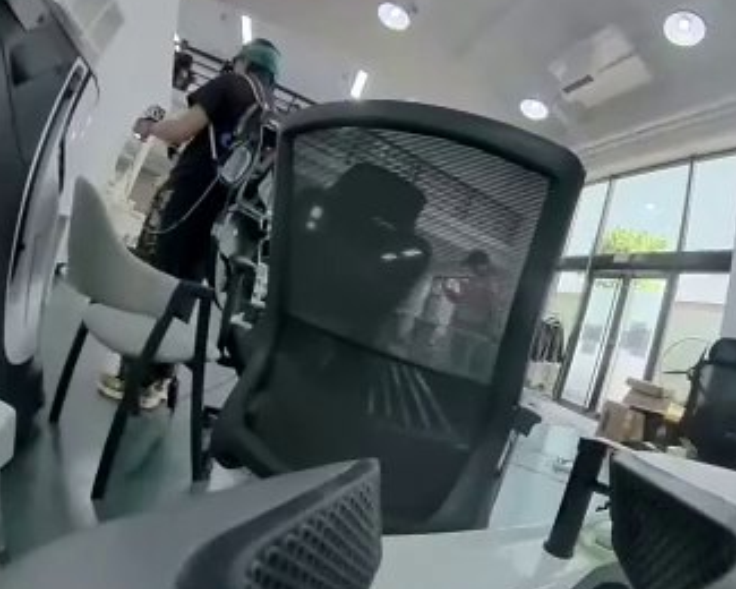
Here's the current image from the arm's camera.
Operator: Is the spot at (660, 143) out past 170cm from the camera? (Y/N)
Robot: Y
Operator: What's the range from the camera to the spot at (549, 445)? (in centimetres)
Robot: 258.3
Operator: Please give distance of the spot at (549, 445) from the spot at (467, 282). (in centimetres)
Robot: 293.0
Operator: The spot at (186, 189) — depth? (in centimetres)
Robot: 129.6
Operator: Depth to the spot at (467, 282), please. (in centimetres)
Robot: 41.9
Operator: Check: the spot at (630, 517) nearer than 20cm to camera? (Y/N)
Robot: Y
